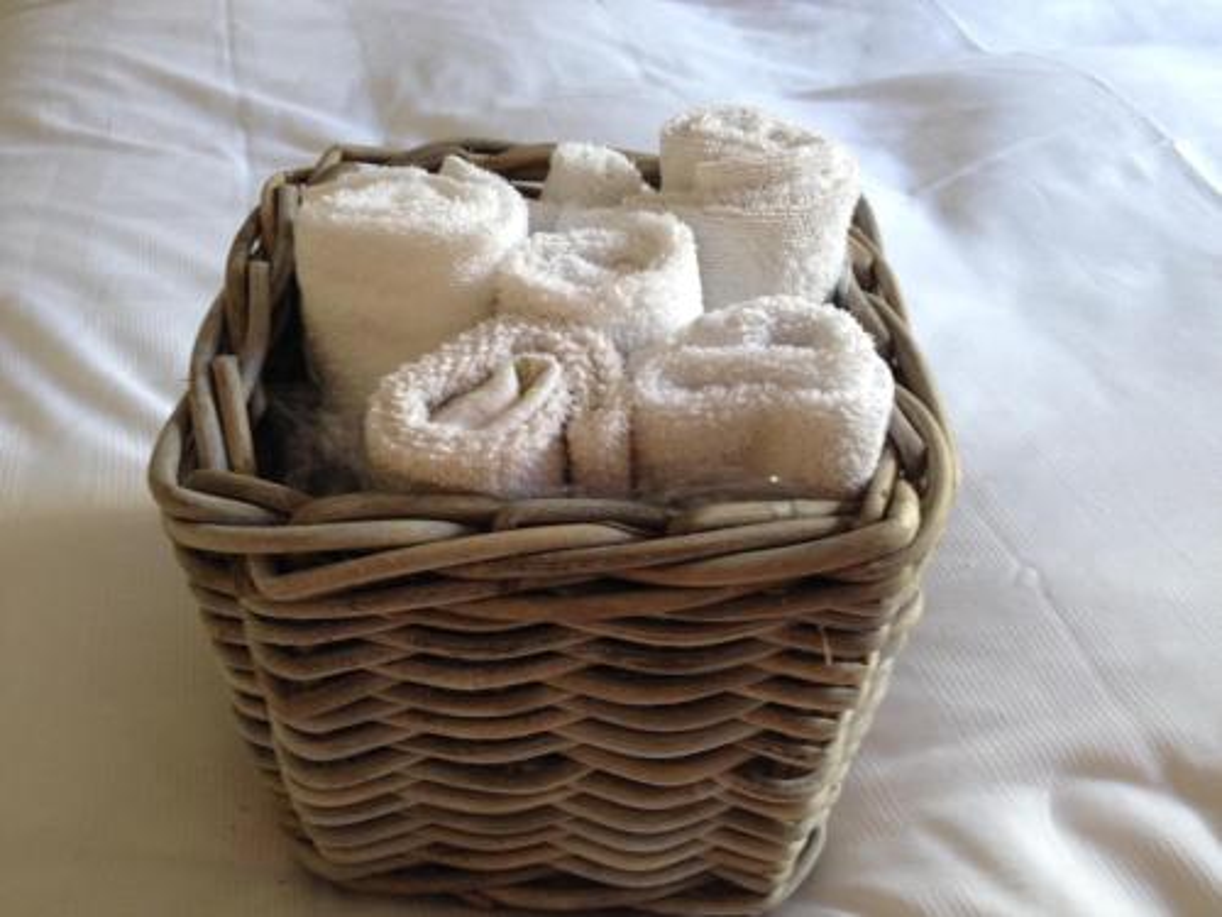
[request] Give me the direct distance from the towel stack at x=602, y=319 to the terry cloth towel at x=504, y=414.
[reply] 52 millimetres
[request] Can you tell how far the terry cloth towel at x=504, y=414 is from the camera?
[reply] 563 millimetres
